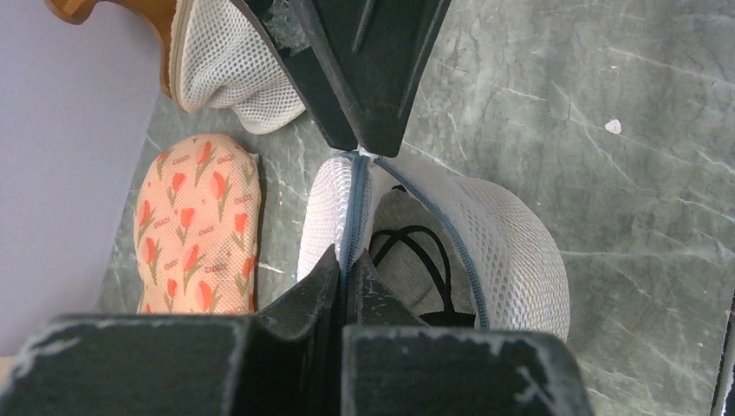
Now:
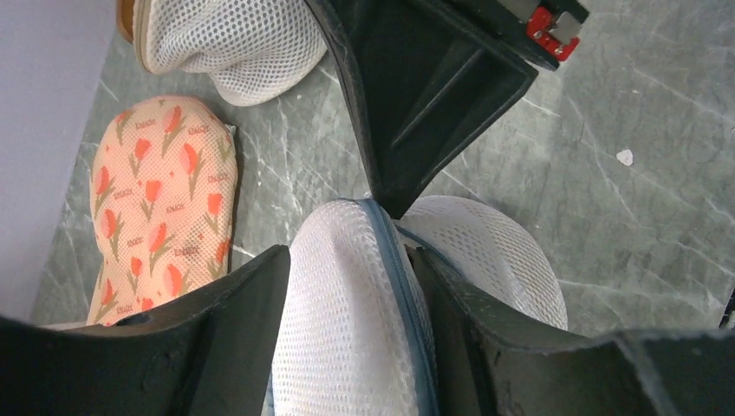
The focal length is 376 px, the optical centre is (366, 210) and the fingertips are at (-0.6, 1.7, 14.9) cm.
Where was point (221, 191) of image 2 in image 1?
[246, 211]
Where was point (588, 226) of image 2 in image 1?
[588, 196]
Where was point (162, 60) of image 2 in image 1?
[193, 96]
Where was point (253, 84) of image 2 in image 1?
[271, 111]
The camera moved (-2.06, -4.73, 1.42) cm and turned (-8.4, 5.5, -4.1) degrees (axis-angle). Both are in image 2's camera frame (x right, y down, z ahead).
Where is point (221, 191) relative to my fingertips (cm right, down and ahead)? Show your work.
In image 1: (246, 211)
Lens distortion: small
Without the rotation = (246, 211) rotated by (8.4, -5.5, 4.1) degrees = (205, 144)
Shift in y = 144 − 191 = -47 px
Pixels from centre = 144 − 210 = -66 px
Depth = (focal length × move down − pixels from centre × move ahead) ÷ shift = (376 × (-4.73) − (-66) × 1.42) ÷ (-47) = (-1778.48 − (-93.72)) ÷ (-47) = -1684.76 ÷ (-47) = 35.8 cm
Right of the camera = (x − centre x) × depth ÷ focal length = (221 − 366) × 35.8 ÷ 376 = -13.8 cm
Down from the camera = (y − centre y) × depth ÷ focal length = (191 − 210) × 35.8 ÷ 376 = -1.8 cm
Offset = (right, down, depth) − fingertips = (-13.8, -1.8, 35.8) − (-0.6, 1.7, 14.9) = (-13.2, -3.5, 20.9) cm
If I closed now, would that point be between the fingertips? no
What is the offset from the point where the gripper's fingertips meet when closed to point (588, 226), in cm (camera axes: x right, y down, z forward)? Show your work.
In image 1: (588, 196)
Lens distortion: small
Without the rotation = (588, 196) rotated by (8.4, -5.5, 4.1) degrees = (547, 156)
Shift in y = 156 − 226 = -70 px
Pixels from centre = 156 − 210 = -54 px
Depth = (focal length × move down − pixels from centre × move ahead) ÷ shift = (376 × (-4.73) − (-54) × 1.42) ÷ (-70) = (-1778.48 − (-76.68)) ÷ (-70) = -1701.8 ÷ (-70) = 24.3 cm
Right of the camera ≈ 14.6 cm
Down from the camera ≈ 1.1 cm
Offset = (right, down, depth) − fingertips = (14.6, 1.1, 24.3) − (-0.6, 1.7, 14.9) = (15.2, -0.6, 9.4) cm
If I closed now, would that point be between the fingertips? no
